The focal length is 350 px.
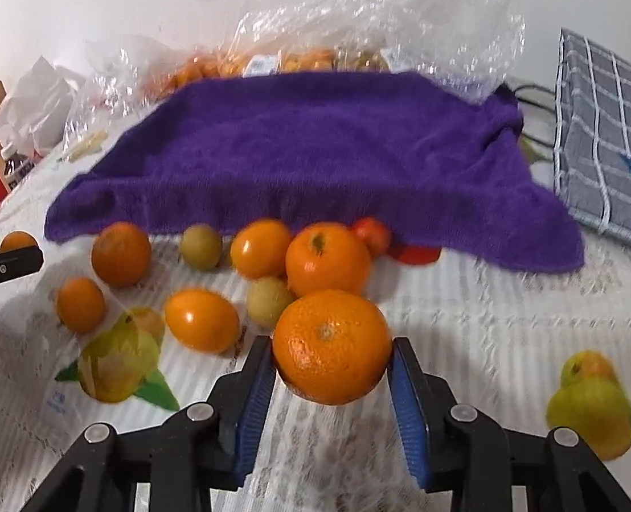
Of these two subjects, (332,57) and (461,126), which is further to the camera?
(332,57)

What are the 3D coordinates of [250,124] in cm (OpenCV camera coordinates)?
(-6.5, -13.1, 33.1)

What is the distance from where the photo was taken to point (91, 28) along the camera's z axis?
495 mm

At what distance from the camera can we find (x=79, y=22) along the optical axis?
0.484 m

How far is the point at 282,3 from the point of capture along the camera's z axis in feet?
1.323

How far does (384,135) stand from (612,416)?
10.39 inches

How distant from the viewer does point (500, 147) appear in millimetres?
223

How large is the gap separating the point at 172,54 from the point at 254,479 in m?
0.531

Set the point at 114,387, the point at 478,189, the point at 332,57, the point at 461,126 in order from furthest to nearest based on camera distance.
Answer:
the point at 332,57 → the point at 461,126 → the point at 478,189 → the point at 114,387

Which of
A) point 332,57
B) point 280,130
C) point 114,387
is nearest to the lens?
point 114,387

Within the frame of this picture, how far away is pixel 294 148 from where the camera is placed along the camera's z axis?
285mm

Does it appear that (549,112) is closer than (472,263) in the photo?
No

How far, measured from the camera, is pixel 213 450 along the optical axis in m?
0.066

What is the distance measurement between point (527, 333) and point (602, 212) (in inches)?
4.43

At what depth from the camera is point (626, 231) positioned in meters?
0.168

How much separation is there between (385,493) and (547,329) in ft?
0.378

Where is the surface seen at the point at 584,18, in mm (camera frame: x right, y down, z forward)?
(406, -368, 322)

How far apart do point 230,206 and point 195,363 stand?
9.7 centimetres

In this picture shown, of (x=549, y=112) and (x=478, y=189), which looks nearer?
(x=478, y=189)

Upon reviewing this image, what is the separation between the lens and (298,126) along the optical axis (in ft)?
1.028

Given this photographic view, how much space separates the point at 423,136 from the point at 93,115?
41.2cm

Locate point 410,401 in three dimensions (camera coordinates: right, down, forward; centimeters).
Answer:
(2.4, 3.7, 8.2)

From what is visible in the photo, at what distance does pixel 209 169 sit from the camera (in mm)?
277
